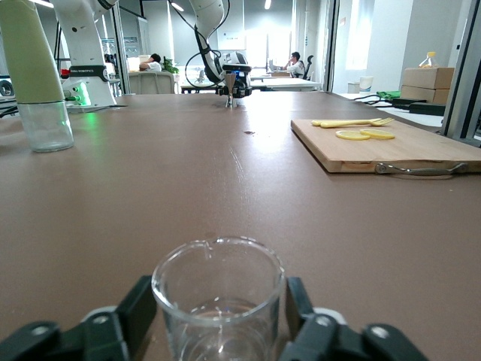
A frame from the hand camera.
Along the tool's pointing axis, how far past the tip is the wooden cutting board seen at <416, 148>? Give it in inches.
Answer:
10.7 in.
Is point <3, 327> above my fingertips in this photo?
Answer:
No.
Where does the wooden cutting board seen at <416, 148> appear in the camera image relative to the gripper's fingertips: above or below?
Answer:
Above.
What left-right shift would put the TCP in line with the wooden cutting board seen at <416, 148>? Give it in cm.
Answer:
Right 27.1 cm.
